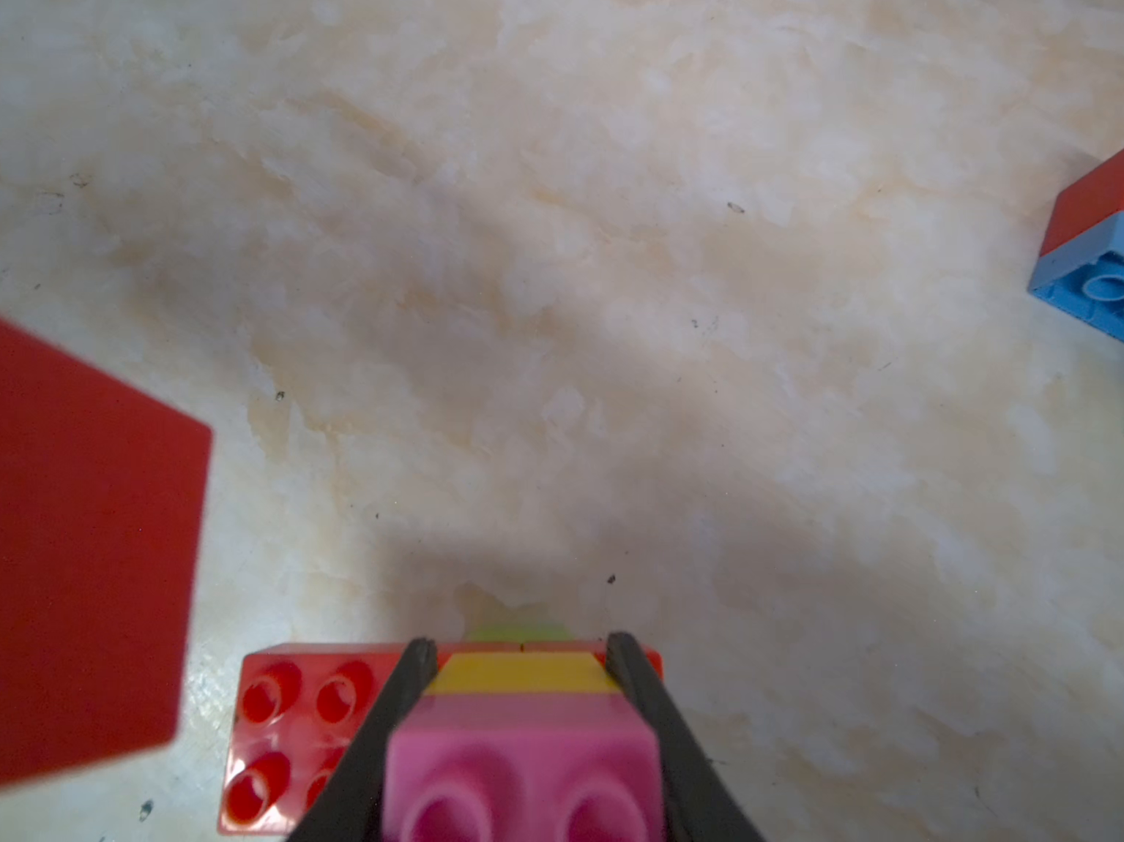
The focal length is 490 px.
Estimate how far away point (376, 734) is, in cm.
7.0
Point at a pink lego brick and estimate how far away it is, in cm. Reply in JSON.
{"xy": [538, 767], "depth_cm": 5.5}
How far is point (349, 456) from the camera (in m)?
0.185
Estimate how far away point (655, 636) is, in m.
0.166
